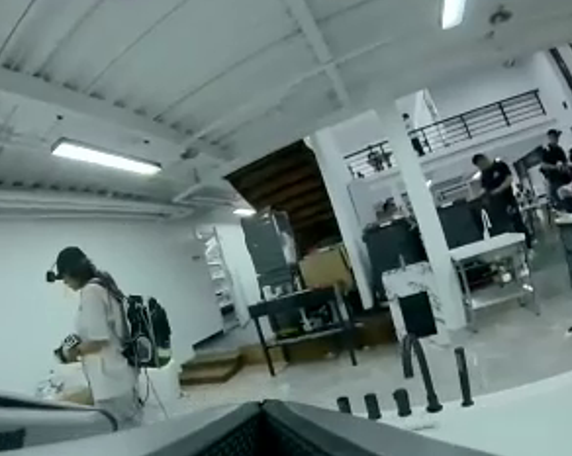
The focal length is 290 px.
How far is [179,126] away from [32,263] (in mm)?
2171

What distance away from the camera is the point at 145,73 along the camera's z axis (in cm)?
200.3

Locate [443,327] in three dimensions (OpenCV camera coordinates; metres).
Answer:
(1.412, 0.862, 2.370)

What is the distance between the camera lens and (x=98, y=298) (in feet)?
4.315

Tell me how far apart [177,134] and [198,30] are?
1.266 meters

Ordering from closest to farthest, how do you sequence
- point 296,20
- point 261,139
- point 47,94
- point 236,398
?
point 47,94 → point 296,20 → point 236,398 → point 261,139

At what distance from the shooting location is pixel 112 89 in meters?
2.006

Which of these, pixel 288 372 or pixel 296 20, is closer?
pixel 296 20

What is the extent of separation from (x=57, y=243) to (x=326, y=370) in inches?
129.85

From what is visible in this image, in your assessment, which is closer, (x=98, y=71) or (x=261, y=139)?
(x=98, y=71)

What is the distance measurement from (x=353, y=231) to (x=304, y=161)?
1.230m

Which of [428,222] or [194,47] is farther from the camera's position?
[428,222]

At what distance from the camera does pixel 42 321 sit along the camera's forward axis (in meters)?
2.426

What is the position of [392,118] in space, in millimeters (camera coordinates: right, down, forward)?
(1146, -1186, 3032)

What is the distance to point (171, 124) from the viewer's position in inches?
109.47

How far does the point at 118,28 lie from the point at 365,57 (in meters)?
2.184

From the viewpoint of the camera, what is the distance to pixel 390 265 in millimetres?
3212

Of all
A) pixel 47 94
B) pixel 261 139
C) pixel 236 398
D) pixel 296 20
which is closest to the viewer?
pixel 47 94

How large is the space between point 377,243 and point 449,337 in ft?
4.215

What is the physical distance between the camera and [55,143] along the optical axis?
6.002 ft

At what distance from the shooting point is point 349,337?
9.480ft

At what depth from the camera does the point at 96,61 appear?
1.684 metres

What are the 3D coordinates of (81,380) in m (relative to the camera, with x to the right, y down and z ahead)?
(-1.639, 1.204, 1.859)
